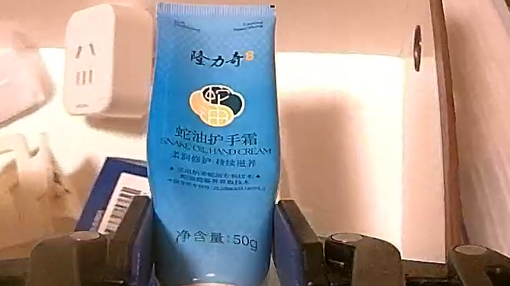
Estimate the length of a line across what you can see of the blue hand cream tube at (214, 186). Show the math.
Physical span ≈ 3.2 cm
Opposite edges: (150, 186), (277, 186)
Span in pixels = 277 - 150 = 127 px
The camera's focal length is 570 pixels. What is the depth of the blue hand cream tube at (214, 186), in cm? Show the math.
Distance = focal length · physical span / span in pixels = 570 · 3.2 / 127 = 14.4 cm
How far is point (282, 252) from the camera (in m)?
0.118
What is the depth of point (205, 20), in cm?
18.4
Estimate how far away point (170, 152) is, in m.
0.149
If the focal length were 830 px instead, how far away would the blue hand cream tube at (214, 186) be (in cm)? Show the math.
Distance = focal length · physical span / span in pixels = 830 · 3.2 / 127 = 20.9 cm
